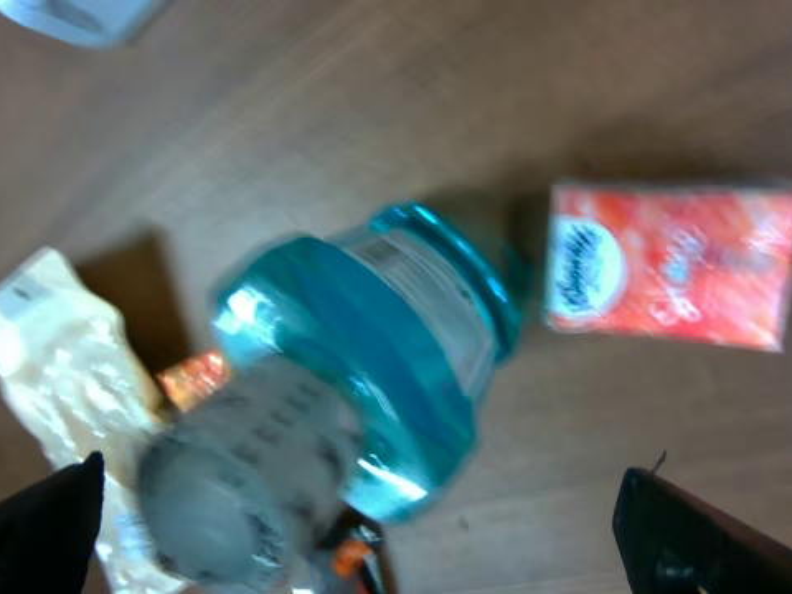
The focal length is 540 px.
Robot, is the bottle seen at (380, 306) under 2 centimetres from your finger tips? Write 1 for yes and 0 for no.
0

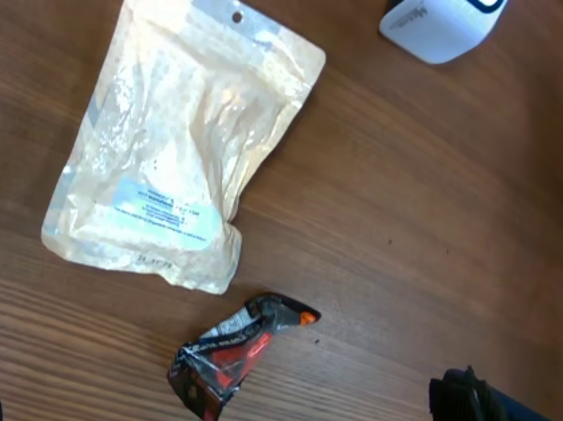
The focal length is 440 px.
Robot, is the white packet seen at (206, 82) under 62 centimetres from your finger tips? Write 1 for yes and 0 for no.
1

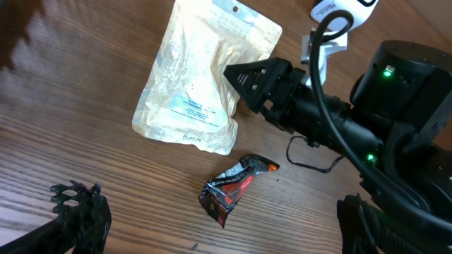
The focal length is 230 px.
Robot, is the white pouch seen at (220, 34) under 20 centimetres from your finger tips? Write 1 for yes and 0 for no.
0

